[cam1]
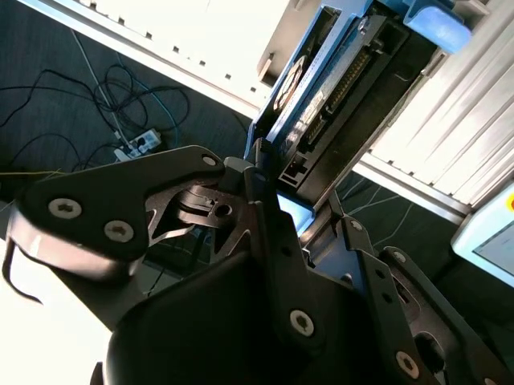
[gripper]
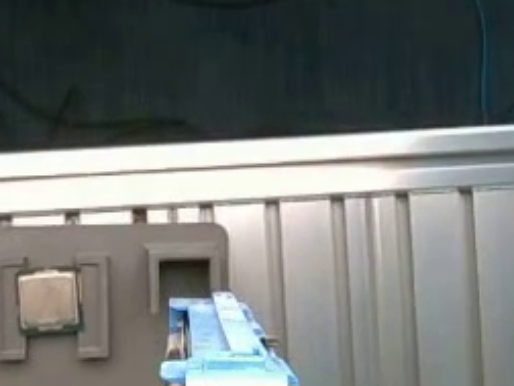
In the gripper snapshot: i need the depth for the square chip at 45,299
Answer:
46.0 cm
